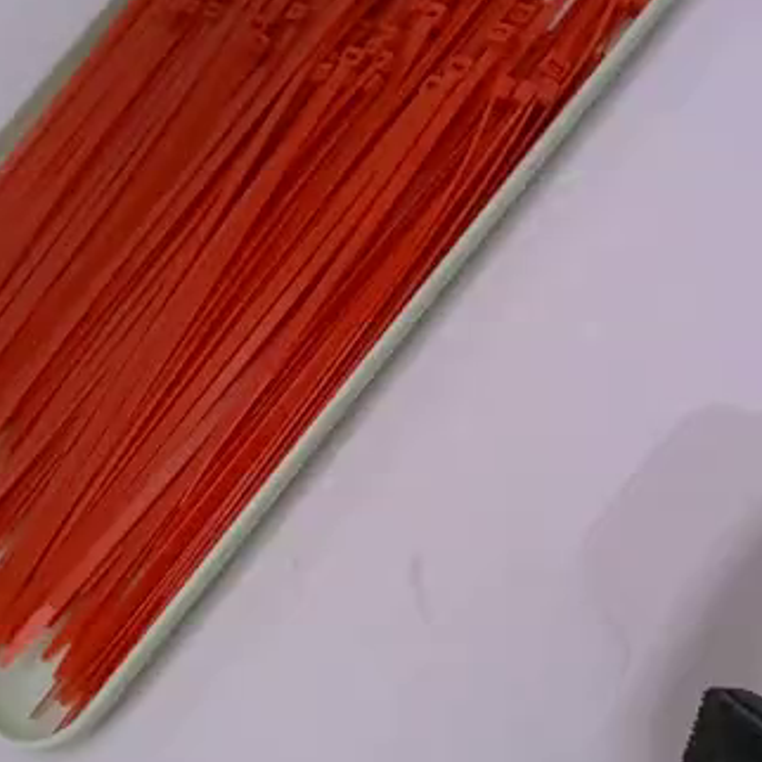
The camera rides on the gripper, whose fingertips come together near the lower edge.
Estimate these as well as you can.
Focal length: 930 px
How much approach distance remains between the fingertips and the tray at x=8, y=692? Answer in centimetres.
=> 18
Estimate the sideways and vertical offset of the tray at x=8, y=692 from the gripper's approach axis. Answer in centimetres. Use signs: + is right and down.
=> -9, 16
